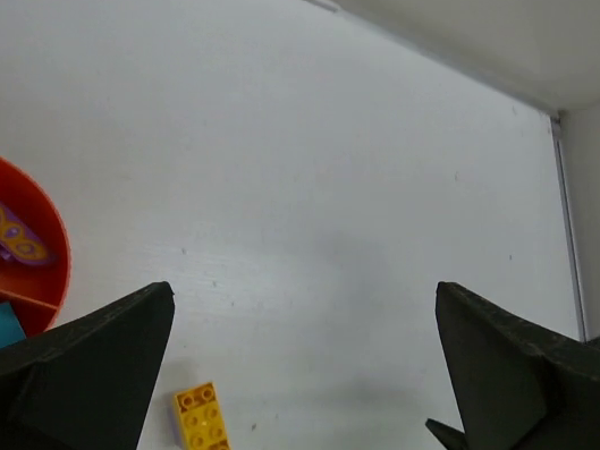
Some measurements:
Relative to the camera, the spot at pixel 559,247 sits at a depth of 71.7 cm.
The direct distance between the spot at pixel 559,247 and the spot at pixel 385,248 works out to 38.2 cm.
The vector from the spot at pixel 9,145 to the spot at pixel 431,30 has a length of 55.3 cm.
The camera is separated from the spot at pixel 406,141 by 58.9 cm.
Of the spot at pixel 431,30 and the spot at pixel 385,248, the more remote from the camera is the spot at pixel 431,30.
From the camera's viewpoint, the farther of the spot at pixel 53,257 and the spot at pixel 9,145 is the spot at pixel 9,145.
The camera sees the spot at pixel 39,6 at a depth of 39.8 cm.
